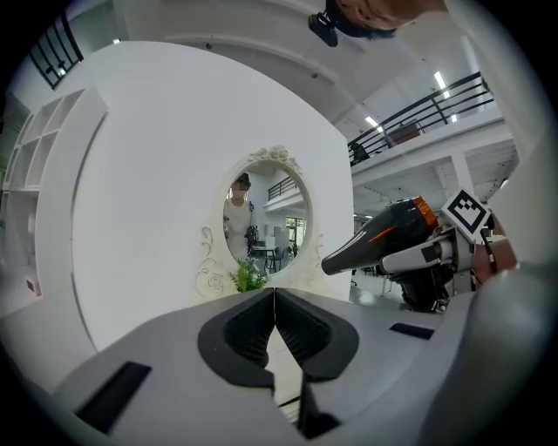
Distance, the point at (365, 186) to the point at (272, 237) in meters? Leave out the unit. 3.52
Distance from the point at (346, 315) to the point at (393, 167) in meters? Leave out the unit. 3.27
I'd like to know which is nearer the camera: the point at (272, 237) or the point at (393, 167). point at (272, 237)
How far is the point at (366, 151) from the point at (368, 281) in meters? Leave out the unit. 4.07
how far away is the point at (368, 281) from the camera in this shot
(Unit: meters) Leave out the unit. 3.66
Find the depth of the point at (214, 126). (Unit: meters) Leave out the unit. 0.53
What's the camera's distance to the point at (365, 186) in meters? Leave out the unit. 3.04
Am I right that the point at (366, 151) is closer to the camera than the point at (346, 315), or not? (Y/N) N
